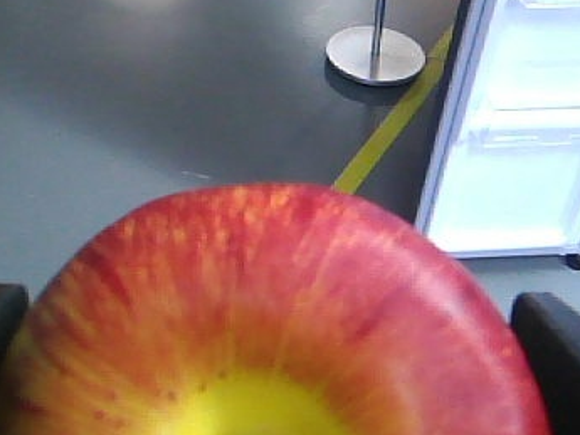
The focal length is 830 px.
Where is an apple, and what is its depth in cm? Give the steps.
Position in the image: (259, 382)
Edge pixels: (0, 377), (532, 377)
Apparent span = 532 - 0 = 532 px
Physical span ≈ 6.2 cm
Depth = focal length * physical span / apparent span = 830 * 6.2 / 532 = 9.7 cm
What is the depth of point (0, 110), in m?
2.042
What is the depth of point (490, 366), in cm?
9.5
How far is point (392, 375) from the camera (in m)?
0.092
